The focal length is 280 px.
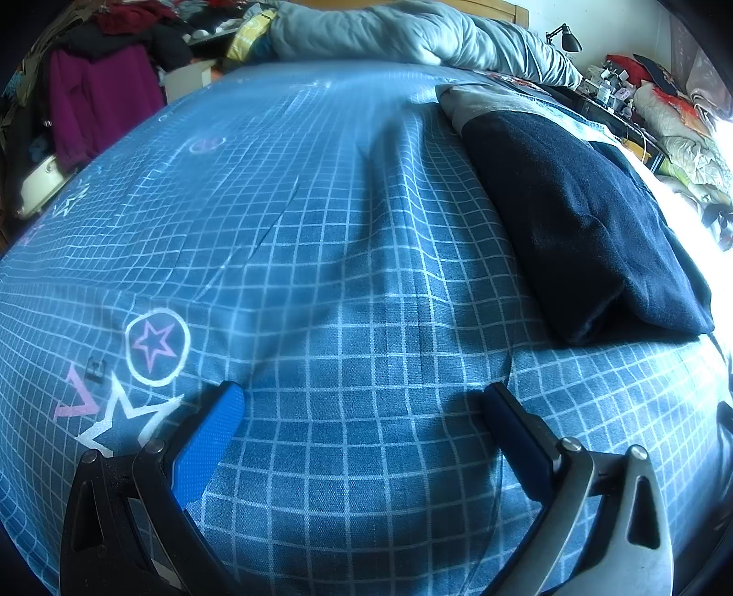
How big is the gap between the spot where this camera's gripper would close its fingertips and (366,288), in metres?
0.04

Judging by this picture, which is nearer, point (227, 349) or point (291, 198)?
point (227, 349)

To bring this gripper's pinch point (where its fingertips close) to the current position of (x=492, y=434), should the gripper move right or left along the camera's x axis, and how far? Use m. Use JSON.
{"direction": "right", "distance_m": 0.052}

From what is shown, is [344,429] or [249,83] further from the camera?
[249,83]

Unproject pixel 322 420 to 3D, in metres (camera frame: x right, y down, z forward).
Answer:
(-0.015, 0.042, 0.101)

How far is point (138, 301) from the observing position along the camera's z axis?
0.412 feet

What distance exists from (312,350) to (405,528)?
0.08 metres

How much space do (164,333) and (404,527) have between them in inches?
5.33

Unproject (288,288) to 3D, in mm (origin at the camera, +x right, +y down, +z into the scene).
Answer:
(-36, -10, 135)

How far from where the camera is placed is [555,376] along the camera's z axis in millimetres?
110

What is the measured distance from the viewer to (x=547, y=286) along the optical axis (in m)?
0.12

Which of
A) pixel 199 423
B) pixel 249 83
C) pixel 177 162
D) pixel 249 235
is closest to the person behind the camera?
pixel 199 423

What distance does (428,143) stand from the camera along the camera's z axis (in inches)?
9.10

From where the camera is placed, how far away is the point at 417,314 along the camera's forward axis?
12.6 cm

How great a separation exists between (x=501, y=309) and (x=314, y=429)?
0.336 feet

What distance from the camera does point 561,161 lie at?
13.8 centimetres

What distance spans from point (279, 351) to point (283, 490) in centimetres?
5.8

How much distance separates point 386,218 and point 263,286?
7.7 centimetres

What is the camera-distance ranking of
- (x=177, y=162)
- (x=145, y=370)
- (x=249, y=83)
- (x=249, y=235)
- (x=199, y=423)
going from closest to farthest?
(x=199, y=423)
(x=145, y=370)
(x=249, y=235)
(x=177, y=162)
(x=249, y=83)

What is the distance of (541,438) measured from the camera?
2.61 inches

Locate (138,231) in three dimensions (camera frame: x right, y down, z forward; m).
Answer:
(-0.170, -0.059, 0.161)

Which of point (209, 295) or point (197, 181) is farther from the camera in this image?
point (197, 181)

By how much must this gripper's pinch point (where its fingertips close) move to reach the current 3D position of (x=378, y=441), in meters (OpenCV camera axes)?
(0.006, 0.014, -0.034)

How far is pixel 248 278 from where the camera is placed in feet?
0.45

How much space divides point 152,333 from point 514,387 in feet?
0.57

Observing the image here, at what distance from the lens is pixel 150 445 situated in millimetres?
62

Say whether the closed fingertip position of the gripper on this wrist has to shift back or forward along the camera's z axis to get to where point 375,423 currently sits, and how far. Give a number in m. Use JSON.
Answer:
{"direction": "back", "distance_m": 0.029}
